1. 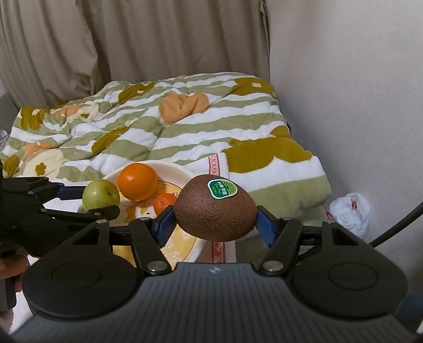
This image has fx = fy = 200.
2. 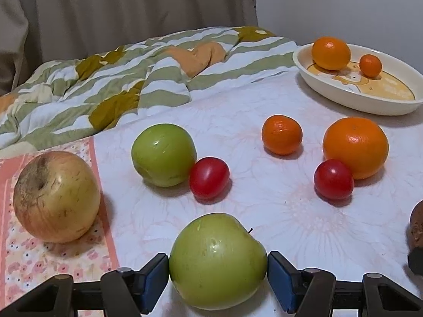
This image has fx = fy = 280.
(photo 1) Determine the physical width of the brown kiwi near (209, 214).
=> It measures about 5.4 cm.
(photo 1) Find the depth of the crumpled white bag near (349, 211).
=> The depth is 49.0 cm.
